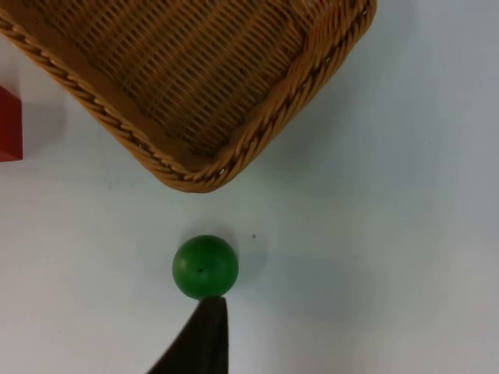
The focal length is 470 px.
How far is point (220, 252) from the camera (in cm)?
30.5
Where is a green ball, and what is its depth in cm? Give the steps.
Location: (205, 262)
Endpoints: (173, 272), (237, 261)
Size in pixels = sqrt((237 - 173)**2 + (272 - 261)**2) = 65 px
Real size ~ 4.2 cm
Distance = focal length * real size / size in pixels = 470 * 4.2 / 65 = 30.4 cm
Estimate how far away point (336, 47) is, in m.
0.298
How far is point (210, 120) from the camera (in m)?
0.339
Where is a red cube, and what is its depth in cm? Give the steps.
Location: (12, 107)
Endpoints: (11, 94), (11, 160)
Size in pixels = 160 - 94 = 66 px
Real size ~ 4.8 cm
Distance = focal length * real size / size in pixels = 470 * 4.8 / 66 = 34.2 cm
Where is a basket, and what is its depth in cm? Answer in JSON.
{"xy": [195, 82], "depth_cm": 34.4}
